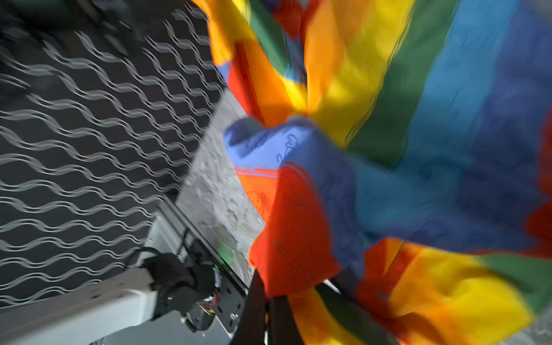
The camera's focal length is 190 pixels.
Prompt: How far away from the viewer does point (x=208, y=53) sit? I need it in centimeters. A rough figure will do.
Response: 56 centimeters

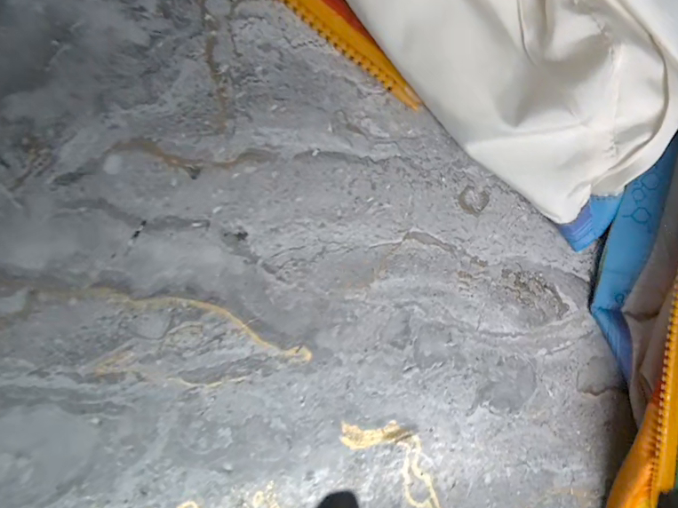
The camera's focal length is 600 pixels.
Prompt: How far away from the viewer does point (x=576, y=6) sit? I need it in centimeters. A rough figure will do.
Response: 22 centimeters

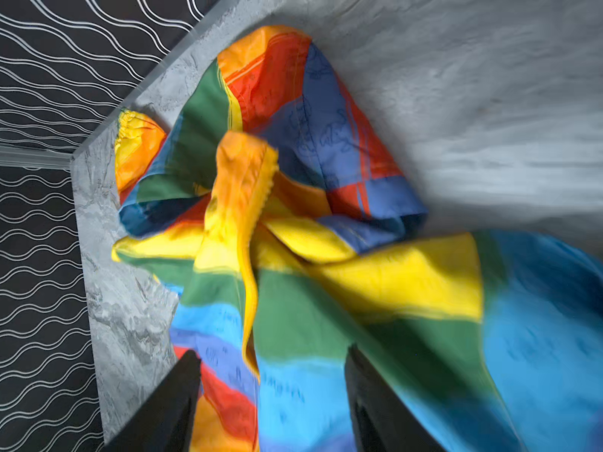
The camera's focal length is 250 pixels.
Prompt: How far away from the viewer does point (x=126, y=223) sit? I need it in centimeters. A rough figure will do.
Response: 21 centimeters

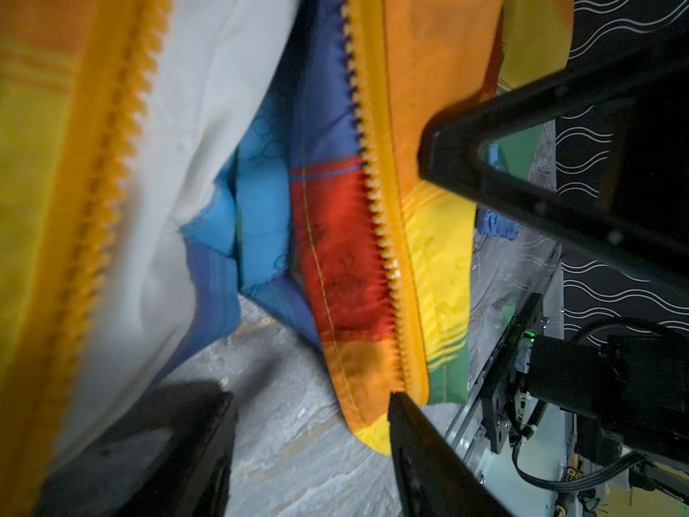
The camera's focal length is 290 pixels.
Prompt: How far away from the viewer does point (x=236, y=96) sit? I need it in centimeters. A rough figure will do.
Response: 6 centimeters

